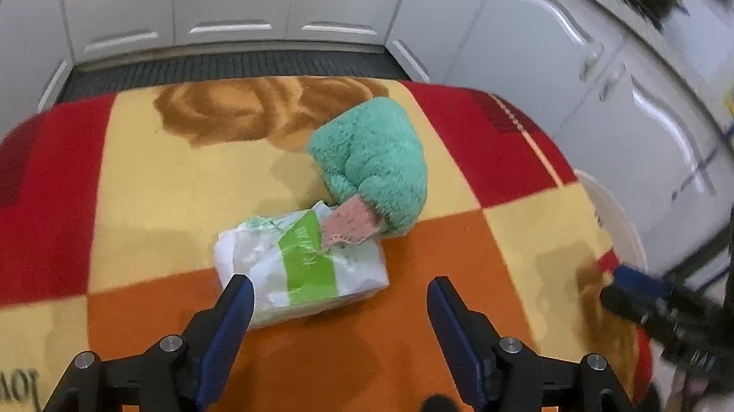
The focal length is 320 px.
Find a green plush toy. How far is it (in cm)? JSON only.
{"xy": [376, 167], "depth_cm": 14.0}
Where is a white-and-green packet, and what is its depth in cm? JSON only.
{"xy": [301, 268], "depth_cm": 14.1}
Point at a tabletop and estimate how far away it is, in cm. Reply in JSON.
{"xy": [86, 178], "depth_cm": 16.0}
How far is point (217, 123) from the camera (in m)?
0.211
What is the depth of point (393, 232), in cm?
14.4
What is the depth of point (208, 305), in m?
0.142
